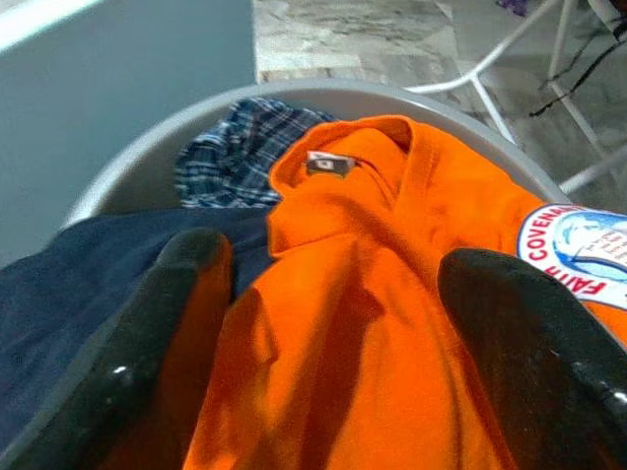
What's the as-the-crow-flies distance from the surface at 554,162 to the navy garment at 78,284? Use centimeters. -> I'd say 115.9 cm.
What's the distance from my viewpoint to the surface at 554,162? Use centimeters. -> The depth is 106.0 cm.
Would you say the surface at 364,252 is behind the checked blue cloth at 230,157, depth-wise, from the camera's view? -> no
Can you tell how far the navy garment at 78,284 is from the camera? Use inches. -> Estimated at 7.4 in.
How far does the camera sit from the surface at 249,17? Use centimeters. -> Maybe 33.4 cm.
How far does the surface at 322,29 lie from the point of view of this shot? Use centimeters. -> The depth is 122.9 cm.
